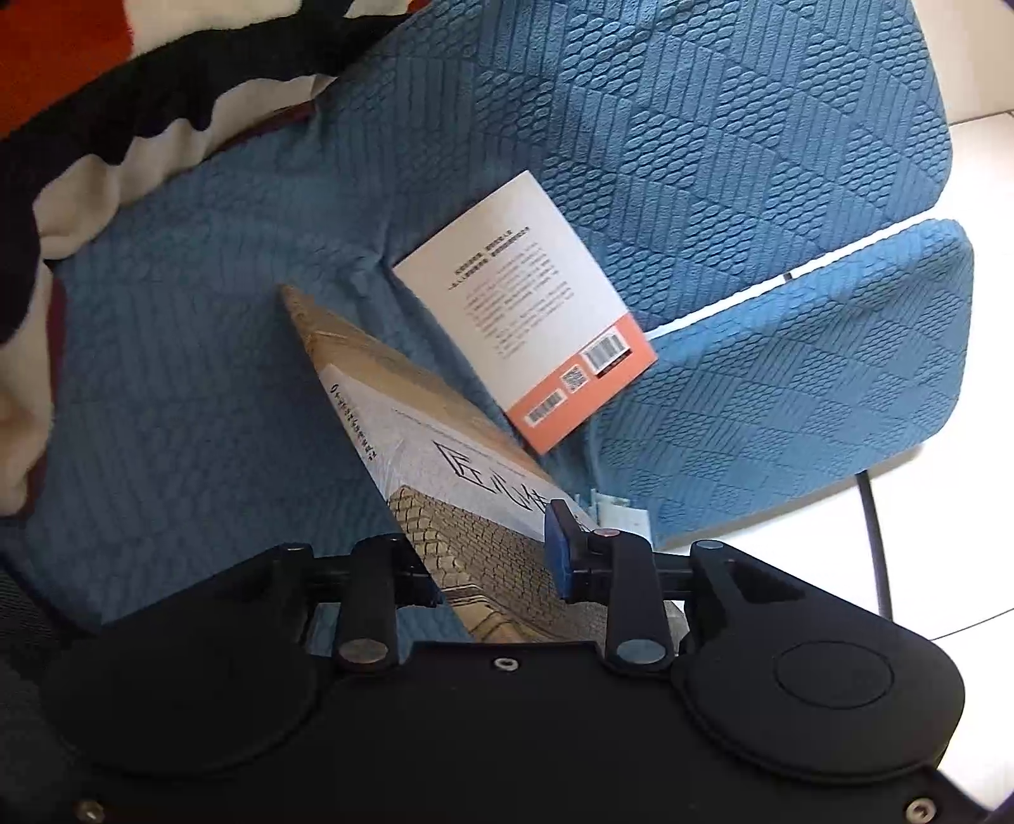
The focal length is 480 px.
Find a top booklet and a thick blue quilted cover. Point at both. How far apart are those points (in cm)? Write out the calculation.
Top booklet: at (508, 279), depth ≈ 38.9 cm
Thick blue quilted cover: at (713, 144), depth ≈ 31.6 cm
Gap across the image ≈ 19.5 cm
Depth gap = 38.9 − 31.6 = 7.3 cm
Total distance = √(gap across the image² + depth gap²) = √(19.5² + 7.3²) = 20.8 cm
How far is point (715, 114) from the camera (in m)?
0.299
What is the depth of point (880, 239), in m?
0.327
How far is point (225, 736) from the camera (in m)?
0.038
